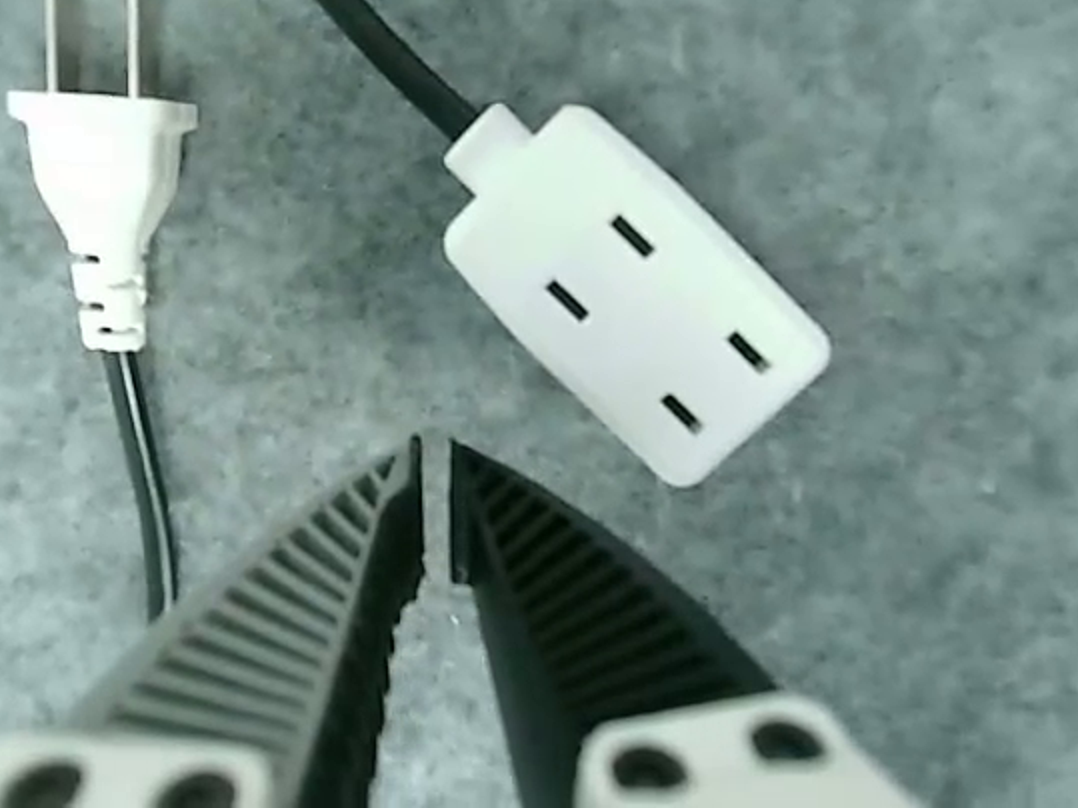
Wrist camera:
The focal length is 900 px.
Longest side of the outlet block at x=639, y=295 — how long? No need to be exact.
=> The maximum extent of the outlet block at x=639, y=295 is roughly 57 mm.
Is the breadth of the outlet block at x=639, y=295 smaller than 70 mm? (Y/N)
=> Y
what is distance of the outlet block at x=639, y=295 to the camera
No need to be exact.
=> From the lens, the outlet block at x=639, y=295 is about 119 mm away.
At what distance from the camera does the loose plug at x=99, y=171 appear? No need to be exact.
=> The camera sees the loose plug at x=99, y=171 at a depth of 130 mm.
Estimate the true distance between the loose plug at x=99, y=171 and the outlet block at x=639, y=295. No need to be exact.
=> The vector from the loose plug at x=99, y=171 to the outlet block at x=639, y=295 has a length of 79 mm.
